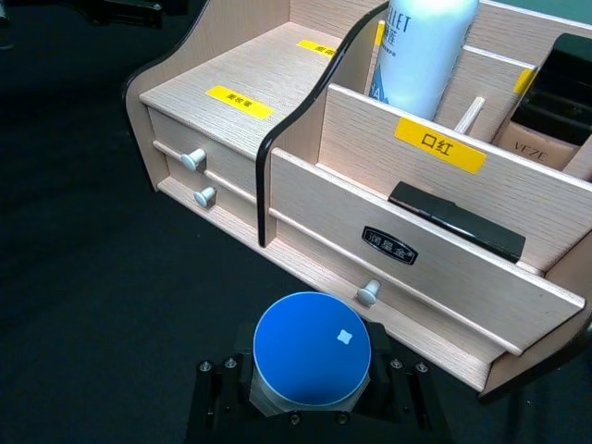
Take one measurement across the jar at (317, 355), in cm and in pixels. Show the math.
Physical span ≈ 4.8 cm
Edges: (253, 351), (370, 359)
Apparent span = √((370 - 253)² + (359 - 351)²) = 117 px
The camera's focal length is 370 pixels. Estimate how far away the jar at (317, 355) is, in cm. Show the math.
Distance from the camera = focal length · physical span / apparent span = 370 · 4.8 / 117 = 15.2 cm
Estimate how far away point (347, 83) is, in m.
0.24
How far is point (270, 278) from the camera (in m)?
0.25
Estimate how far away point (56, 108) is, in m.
0.37
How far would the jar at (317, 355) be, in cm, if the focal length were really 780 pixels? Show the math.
Distance from the camera = focal length · physical span / apparent span = 780 · 4.8 / 117 = 32.0 cm
